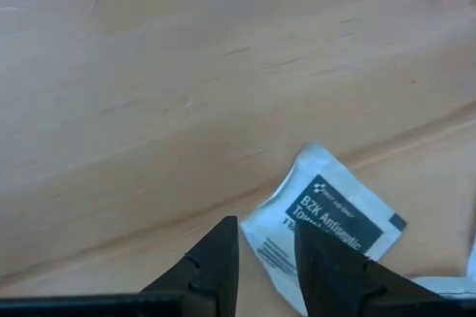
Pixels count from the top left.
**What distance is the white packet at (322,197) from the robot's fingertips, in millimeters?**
30 millimeters

